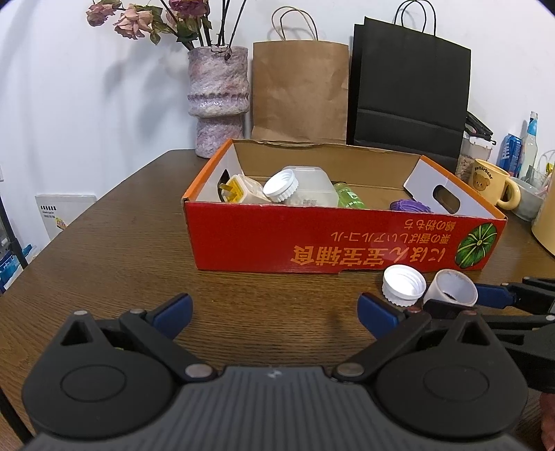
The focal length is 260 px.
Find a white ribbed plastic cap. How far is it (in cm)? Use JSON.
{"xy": [282, 185], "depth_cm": 28.6}
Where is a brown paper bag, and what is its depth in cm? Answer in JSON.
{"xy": [299, 78], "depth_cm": 47.1}
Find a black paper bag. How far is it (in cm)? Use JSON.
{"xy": [411, 102], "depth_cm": 42.3}
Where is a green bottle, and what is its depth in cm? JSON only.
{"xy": [349, 199], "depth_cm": 30.2}
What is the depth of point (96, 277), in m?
0.212
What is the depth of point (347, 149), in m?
0.392
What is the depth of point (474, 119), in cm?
46.4
